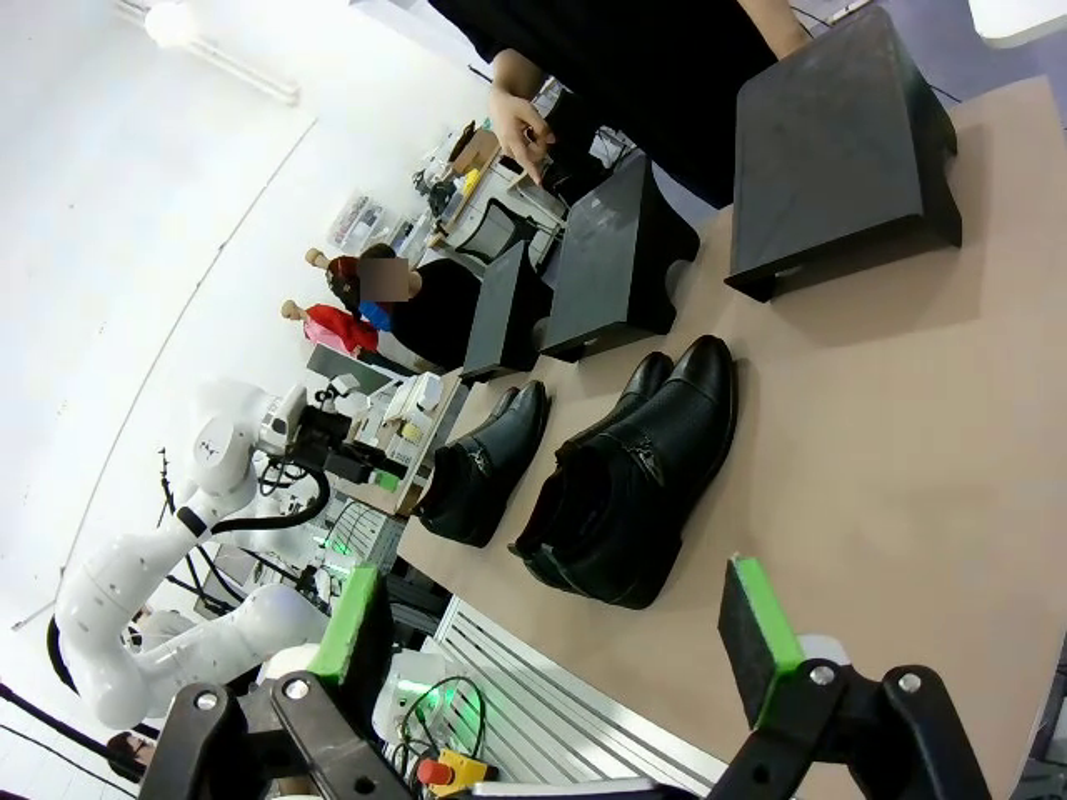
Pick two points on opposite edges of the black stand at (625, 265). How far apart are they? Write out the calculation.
Physical size ≈ 25.9 cm
Opposite edges: (606, 349), (649, 162)
Apparent size = sqrt((649 - 606)^2 + (349 - 162)^2) = 192 px
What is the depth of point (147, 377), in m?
4.167
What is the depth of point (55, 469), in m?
3.762
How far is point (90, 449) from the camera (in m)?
3.925
